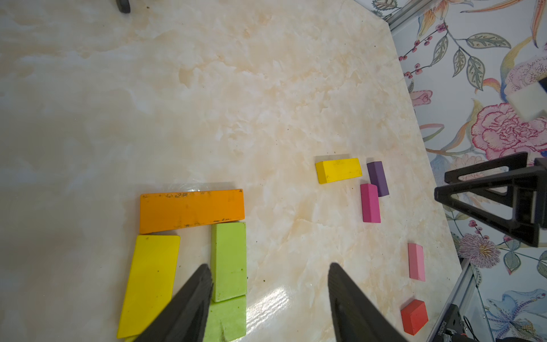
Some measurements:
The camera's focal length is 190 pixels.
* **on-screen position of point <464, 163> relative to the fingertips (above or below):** above
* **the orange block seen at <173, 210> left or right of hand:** left
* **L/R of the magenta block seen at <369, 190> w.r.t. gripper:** right
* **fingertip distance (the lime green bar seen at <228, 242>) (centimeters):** 9.0
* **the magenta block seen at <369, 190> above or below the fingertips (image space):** above
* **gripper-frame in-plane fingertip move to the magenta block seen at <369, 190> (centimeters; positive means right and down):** [16.5, 9.0]
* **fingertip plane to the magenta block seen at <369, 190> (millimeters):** 207
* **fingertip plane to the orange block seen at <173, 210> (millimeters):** 62
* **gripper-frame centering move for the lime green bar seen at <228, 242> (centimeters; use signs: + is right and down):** [-3.9, 4.9]
